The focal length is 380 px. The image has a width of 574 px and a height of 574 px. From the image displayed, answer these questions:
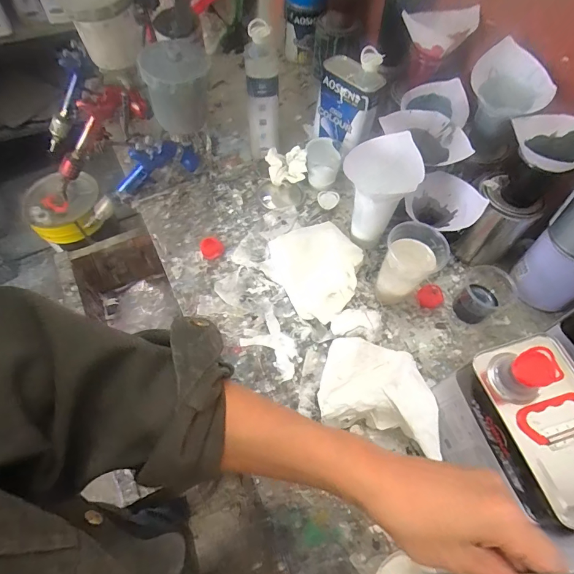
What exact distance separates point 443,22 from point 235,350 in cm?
67.5

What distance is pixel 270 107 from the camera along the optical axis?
740mm

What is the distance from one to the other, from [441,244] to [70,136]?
2.871 feet

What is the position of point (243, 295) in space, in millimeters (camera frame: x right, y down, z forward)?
(-74, 15, 646)

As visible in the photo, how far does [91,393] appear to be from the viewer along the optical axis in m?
0.253

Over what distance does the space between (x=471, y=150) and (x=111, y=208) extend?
681 millimetres

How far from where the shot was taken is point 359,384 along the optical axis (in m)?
0.524

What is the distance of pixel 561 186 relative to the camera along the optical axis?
0.549 metres

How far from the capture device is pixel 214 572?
3.766ft

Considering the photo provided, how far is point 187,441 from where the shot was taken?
0.800ft

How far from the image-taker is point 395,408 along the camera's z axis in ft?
1.644

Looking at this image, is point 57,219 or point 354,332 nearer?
point 354,332

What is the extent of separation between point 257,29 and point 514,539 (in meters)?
0.802

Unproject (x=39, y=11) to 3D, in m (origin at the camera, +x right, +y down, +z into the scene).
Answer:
(-0.980, -1.089, 1.511)

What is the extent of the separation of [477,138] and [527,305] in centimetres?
30.3

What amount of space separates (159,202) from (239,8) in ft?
3.063

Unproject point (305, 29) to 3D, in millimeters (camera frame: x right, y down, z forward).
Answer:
(46, -661, 979)

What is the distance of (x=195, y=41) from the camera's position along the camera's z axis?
0.905 meters

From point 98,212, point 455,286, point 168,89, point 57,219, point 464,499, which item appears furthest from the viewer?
point 57,219

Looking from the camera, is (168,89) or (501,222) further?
(501,222)

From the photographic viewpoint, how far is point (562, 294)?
0.626 metres

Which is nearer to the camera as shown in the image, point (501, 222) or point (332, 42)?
point (501, 222)

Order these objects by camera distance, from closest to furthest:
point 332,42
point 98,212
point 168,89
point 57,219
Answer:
point 168,89 < point 98,212 < point 332,42 < point 57,219
